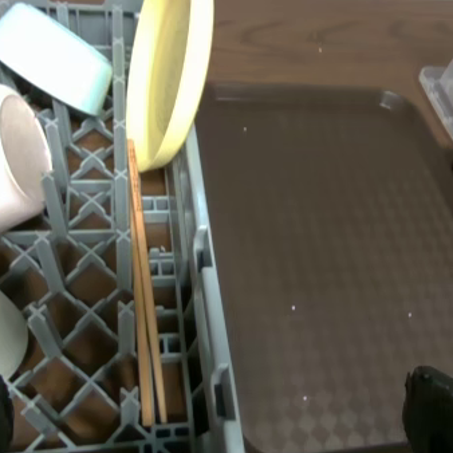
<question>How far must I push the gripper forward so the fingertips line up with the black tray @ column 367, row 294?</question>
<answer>approx. 10.7 inches</answer>
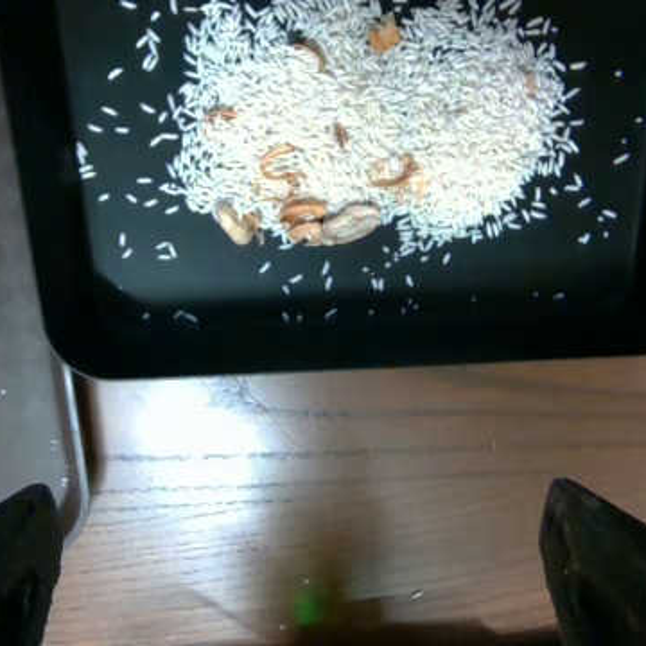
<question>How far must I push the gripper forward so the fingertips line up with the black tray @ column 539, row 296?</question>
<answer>approx. 7.1 inches</answer>
